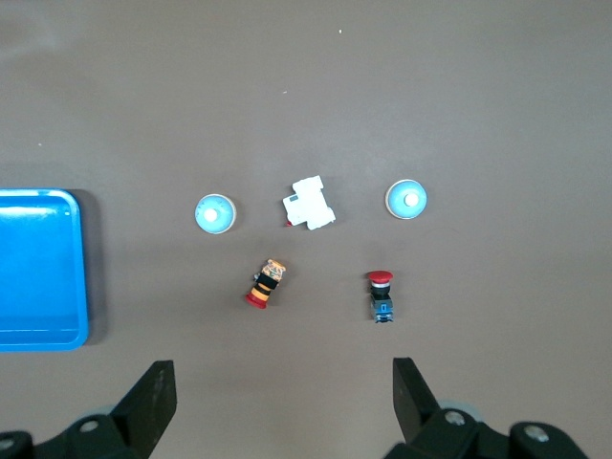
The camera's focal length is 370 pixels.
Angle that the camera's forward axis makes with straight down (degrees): 6
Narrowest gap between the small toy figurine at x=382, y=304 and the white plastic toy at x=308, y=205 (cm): 11
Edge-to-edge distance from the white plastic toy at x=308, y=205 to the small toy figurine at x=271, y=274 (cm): 7
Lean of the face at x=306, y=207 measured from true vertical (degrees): 89
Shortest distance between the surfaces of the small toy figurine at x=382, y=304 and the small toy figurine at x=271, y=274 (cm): 13
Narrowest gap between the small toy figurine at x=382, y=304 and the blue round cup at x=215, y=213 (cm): 23
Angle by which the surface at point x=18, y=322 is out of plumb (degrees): 88
